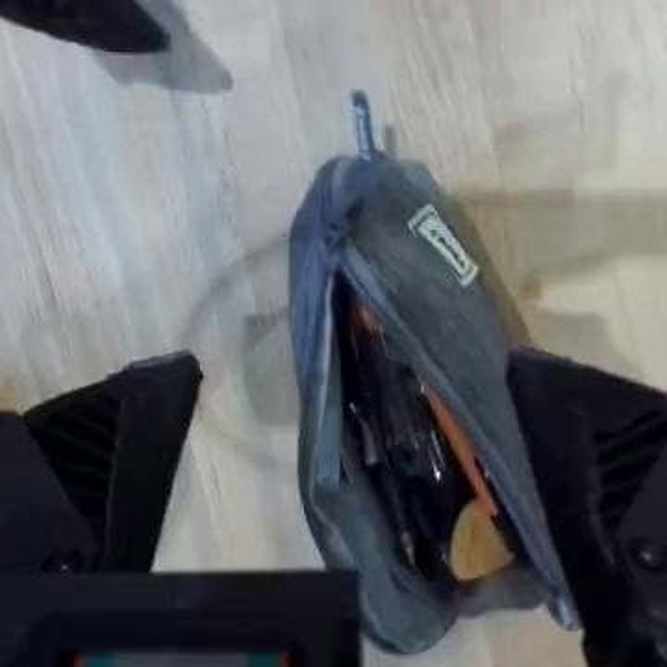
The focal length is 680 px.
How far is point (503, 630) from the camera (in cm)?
38.4
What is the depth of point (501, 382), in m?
0.276
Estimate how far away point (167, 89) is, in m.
0.344
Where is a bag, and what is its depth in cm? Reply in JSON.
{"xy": [380, 251], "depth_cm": 26.6}
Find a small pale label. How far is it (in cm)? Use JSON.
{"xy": [428, 228], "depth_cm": 30.0}
